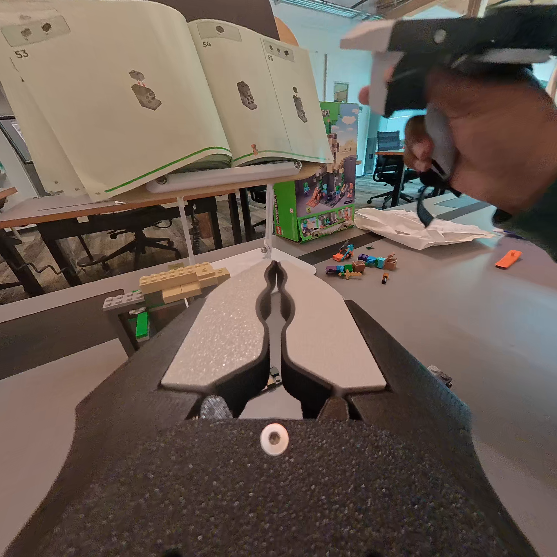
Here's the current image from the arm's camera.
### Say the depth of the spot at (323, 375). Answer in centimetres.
6.6 cm.

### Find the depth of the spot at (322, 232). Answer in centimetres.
55.2 cm.

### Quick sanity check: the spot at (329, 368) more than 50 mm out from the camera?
Yes.

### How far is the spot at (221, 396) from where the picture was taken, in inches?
2.5 in.

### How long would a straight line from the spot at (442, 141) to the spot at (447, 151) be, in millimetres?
10 mm.

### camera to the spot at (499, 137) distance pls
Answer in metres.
0.165 m.

